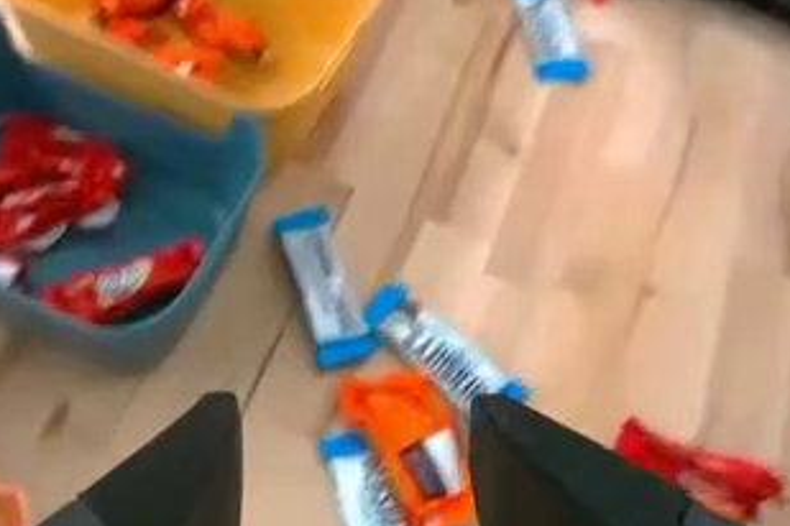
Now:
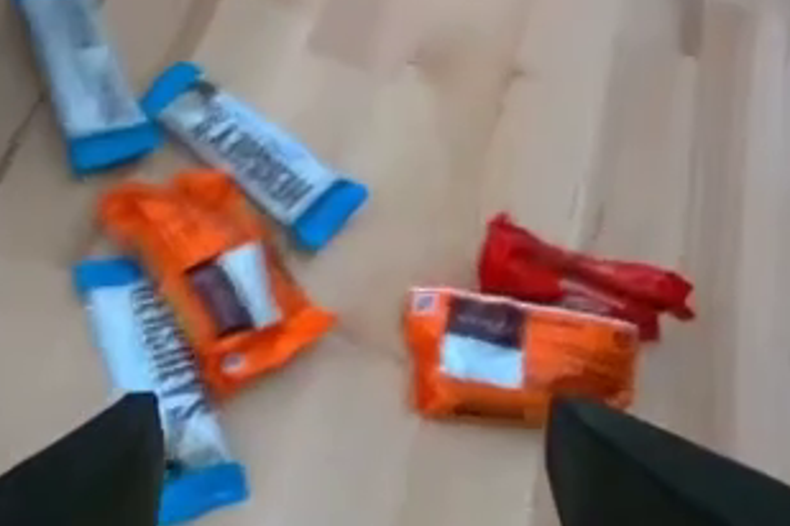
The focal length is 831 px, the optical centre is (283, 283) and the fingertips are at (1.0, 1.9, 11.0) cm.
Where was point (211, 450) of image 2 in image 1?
out of view
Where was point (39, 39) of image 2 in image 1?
[294, 268]
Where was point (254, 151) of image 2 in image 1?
[445, 359]
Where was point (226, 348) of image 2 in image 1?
[428, 509]
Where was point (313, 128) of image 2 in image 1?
[488, 339]
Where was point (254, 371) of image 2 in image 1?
out of view
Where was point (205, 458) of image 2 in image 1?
out of view
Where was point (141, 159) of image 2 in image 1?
[365, 360]
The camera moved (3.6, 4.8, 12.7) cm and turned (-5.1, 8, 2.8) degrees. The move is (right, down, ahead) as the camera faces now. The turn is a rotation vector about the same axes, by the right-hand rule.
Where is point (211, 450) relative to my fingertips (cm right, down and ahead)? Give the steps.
Match in image 1: out of view, so can't triangulate
Depth by eye: about 27.2 cm
Right of the camera = (x - centre x) * depth / focal length = (211 - 283) * 27.2 / 831 = -2.4 cm
Down from the camera = (y - centre y) * depth / focal length = (450 - 283) * 27.2 / 831 = 5.5 cm
From the fingertips = (right, down, depth) - fingertips = (-2.4, 5.5, 27.2) - (1.0, 1.9, 11.0) = (-3.4, 3.6, 16.2) cm
Between the fingers? no
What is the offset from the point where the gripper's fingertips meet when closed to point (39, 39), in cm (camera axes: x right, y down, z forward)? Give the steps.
Match in image 1: (294, 268)
Lens distortion: small
Without the rotation = (294, 268) rotated by (5.1, -8, -2.8) degrees = (175, 196)
Parallax in y = 196 - 39 = 157 px
Pixels from centre = 196 - 283 = -87 px
Depth = (focal length * move down - pixels from centre * move ahead) / parallax = (831 * 4.8 - (-87) * 12.7) / 157 = (3988.8 - (-1104.9)) / 157 = 5093.7 / 157 = 32.4 cm
Right of the camera = (x - centre x) * depth / focal length = (39 - 283) * 32.4 / 831 = -9.5 cm
Down from the camera = (y - centre y) * depth / focal length = (39 - 283) * 32.4 / 831 = -9.5 cm
From the fingertips = (right, down, depth) - fingertips = (-9.5, -9.5, 32.4) - (1.0, 1.9, 11.0) = (-10.5, -11.4, 21.4) cm
Between the fingers? no
